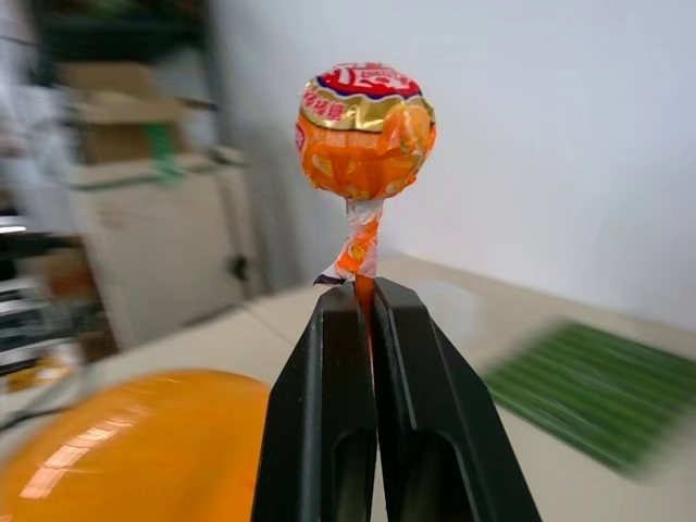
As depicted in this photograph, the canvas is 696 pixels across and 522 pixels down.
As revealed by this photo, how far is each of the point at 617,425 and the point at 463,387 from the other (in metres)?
0.442

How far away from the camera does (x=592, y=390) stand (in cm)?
45.2

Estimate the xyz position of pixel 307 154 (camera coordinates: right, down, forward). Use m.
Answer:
(-0.008, -0.025, 0.102)

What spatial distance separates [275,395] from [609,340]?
0.590 meters

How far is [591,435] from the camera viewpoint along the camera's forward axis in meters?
0.397

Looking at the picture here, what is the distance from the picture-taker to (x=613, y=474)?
0.358 metres

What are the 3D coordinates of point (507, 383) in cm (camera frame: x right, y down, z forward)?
(18.8, 14.0, 48.3)

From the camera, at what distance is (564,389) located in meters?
0.459

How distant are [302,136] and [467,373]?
2.60 inches

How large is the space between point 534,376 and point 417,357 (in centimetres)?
48.4

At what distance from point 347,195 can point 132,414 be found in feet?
0.641

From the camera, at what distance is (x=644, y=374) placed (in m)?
0.467

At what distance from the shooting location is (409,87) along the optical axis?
0.099 meters

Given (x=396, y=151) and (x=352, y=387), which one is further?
(x=396, y=151)

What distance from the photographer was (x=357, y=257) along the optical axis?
10.2 cm

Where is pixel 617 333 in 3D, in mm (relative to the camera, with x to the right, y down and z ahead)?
(356, 95, 547)

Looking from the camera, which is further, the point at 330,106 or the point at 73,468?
the point at 73,468

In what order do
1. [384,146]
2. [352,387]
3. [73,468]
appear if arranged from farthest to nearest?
1. [73,468]
2. [384,146]
3. [352,387]

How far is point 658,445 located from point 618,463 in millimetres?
47

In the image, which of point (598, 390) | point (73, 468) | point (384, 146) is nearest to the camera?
point (384, 146)

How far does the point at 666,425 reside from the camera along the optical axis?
1.306 feet

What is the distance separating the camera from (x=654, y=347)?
511mm

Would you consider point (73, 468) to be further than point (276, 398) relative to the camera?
Yes
